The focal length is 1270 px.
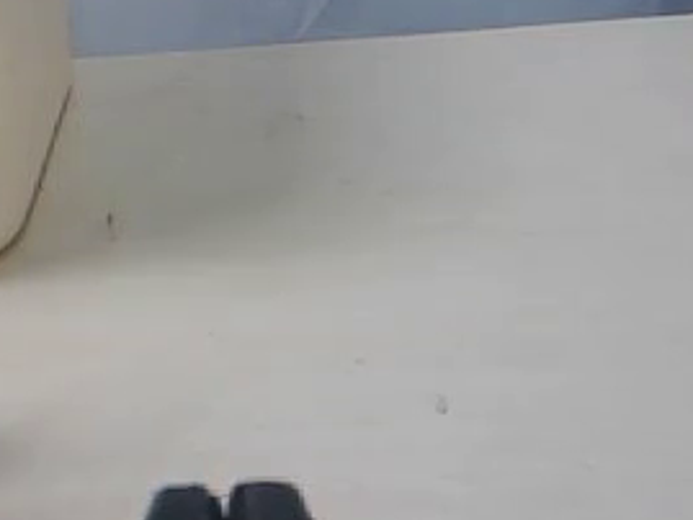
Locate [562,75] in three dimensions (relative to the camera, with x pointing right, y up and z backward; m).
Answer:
(0.103, 0.089, -0.622)

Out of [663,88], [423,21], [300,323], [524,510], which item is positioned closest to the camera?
[524,510]

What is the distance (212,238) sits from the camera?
511 millimetres

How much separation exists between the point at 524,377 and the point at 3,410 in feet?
0.576

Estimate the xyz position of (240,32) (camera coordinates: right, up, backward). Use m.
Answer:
(-0.069, 0.149, -0.823)

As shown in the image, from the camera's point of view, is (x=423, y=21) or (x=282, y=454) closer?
(x=282, y=454)

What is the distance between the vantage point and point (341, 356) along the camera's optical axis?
44.4 centimetres

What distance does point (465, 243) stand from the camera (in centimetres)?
50.0

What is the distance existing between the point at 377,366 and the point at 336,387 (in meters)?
0.018

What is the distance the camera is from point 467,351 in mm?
443

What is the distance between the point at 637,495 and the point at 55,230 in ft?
0.857

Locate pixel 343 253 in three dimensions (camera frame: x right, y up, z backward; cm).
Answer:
(-0.1, 0.3, -49.8)

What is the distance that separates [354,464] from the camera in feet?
1.304

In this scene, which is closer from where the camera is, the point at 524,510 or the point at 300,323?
the point at 524,510

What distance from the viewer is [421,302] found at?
46.8 cm

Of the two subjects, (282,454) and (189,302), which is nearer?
(282,454)

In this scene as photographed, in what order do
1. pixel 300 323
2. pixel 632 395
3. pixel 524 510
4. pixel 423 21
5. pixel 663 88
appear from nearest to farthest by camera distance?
pixel 524 510 → pixel 632 395 → pixel 300 323 → pixel 663 88 → pixel 423 21

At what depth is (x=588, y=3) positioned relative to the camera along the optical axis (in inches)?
31.65

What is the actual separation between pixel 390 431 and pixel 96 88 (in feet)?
0.996

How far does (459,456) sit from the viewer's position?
0.398 m

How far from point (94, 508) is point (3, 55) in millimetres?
195

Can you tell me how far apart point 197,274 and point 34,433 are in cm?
10.3

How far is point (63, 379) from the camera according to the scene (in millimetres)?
438
